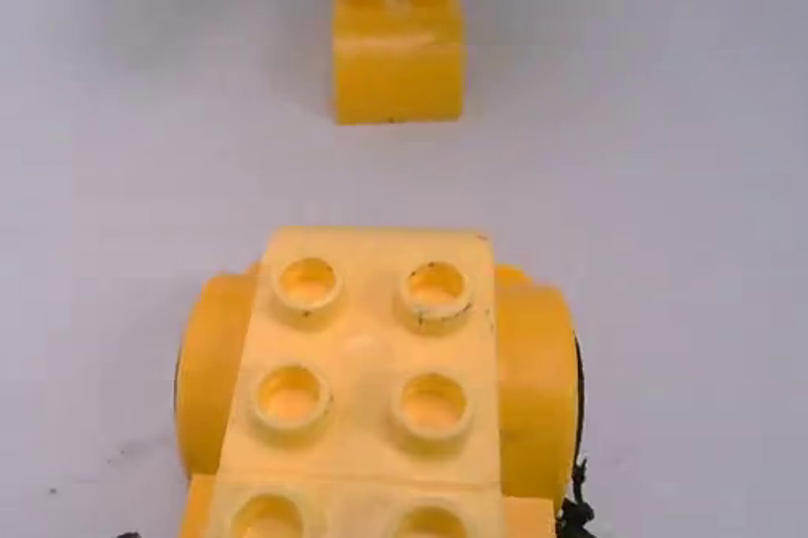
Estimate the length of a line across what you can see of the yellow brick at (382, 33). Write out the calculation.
Physical size ≈ 3.1 cm
Edge pixels: (333, 33), (462, 33)
Size in pixels = 462 - 333 = 129 px
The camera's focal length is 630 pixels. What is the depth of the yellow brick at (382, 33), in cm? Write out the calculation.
Distance = focal length * physical size / size in pixels = 630 * 3.1 / 129 = 15.1 cm
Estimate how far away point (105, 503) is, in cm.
11.0
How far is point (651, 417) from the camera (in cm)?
11.6
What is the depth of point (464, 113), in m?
0.164
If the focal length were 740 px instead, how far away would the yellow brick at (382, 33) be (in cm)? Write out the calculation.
Distance = focal length * physical size / size in pixels = 740 * 3.1 / 129 = 17.8 cm
